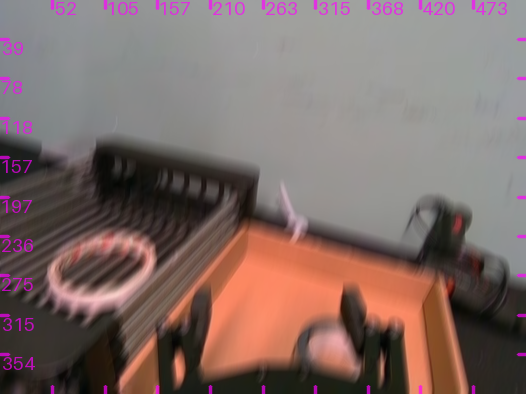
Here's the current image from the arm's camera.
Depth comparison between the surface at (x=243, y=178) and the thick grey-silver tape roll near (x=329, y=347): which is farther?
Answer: the surface at (x=243, y=178)
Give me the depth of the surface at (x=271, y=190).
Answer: 45.5 cm
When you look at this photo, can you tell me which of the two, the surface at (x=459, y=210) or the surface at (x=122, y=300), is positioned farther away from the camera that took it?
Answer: the surface at (x=459, y=210)
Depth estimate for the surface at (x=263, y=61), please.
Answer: 38.7 cm
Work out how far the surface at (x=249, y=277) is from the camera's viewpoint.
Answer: 33.8 cm
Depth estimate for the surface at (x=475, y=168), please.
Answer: 35.0 cm
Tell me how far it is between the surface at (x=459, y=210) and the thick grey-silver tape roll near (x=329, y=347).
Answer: 22.7 cm
